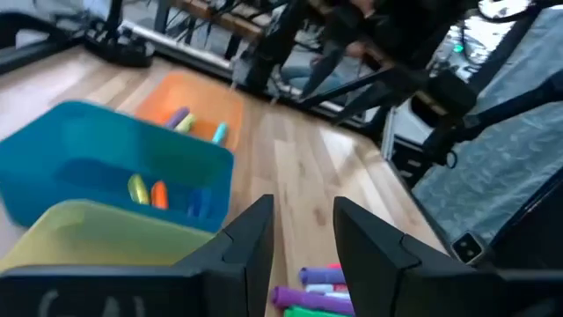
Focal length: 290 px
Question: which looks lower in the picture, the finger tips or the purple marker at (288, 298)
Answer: The purple marker at (288, 298) is lower in the picture.

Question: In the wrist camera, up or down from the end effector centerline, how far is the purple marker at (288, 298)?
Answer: Looks like 16.6 cm down.

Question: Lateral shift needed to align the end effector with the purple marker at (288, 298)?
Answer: Maybe 0.6 cm left.

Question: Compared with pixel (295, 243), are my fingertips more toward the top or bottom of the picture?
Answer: The fingertips are closer to the top edge than pixel (295, 243).

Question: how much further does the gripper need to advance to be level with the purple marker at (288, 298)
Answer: Looks like 11.9 cm.

